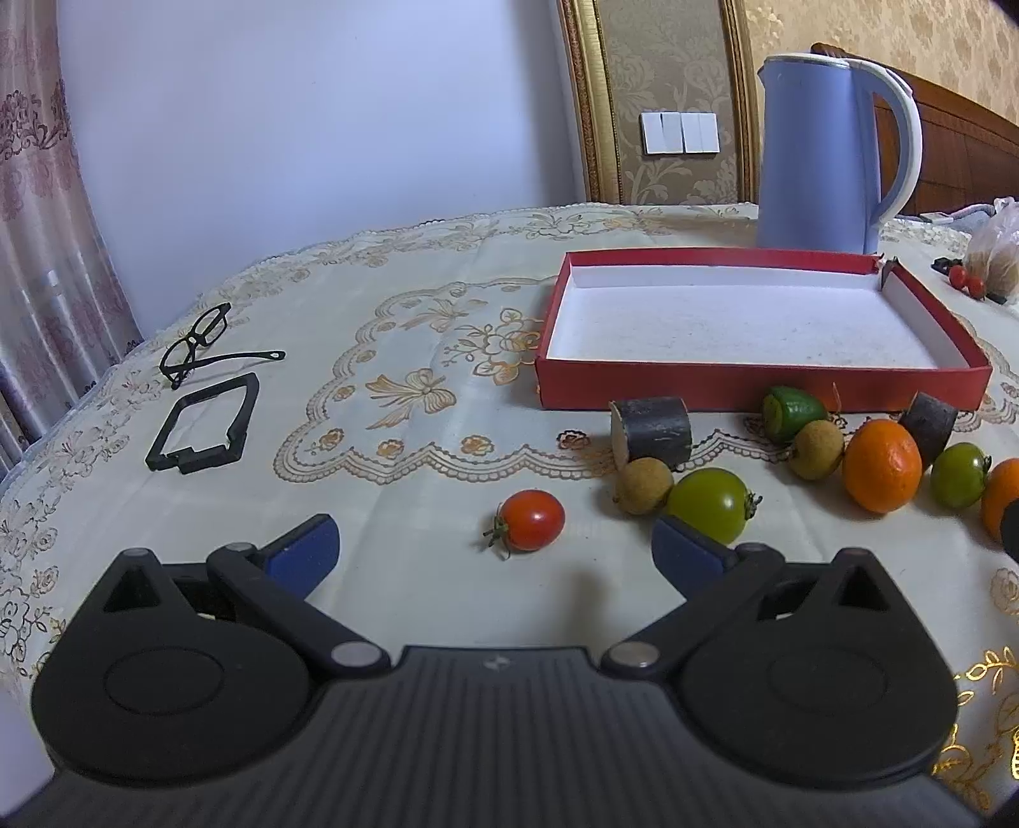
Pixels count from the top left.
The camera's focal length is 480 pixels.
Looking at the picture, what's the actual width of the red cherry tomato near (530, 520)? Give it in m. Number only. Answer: 0.027
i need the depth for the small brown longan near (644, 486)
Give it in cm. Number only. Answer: 19.1
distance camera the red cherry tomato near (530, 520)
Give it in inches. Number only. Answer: 7.5
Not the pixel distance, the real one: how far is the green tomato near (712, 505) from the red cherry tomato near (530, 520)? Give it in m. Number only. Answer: 0.074
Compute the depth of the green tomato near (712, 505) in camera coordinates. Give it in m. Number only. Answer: 0.168
